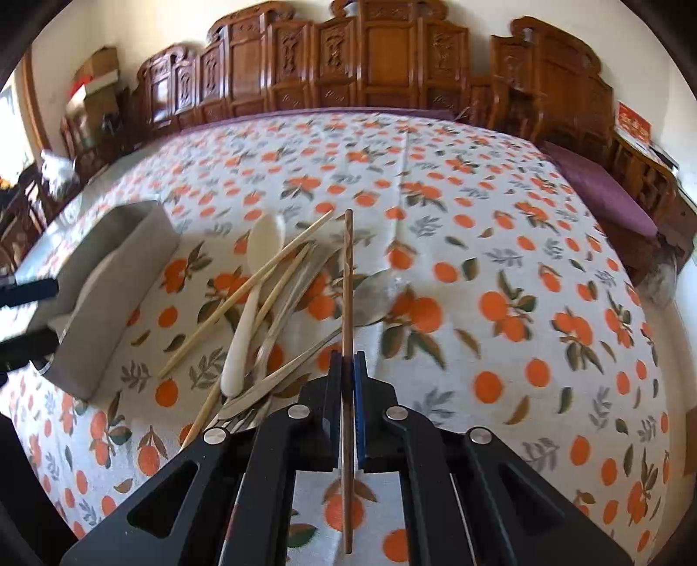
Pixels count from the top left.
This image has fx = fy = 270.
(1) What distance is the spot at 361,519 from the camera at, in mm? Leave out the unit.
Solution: 99
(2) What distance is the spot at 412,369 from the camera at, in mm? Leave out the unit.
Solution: 152
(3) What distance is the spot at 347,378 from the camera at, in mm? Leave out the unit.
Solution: 112
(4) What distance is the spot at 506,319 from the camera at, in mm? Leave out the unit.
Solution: 168
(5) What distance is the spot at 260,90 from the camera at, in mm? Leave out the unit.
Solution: 1004
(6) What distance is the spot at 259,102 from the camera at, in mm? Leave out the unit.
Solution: 1049
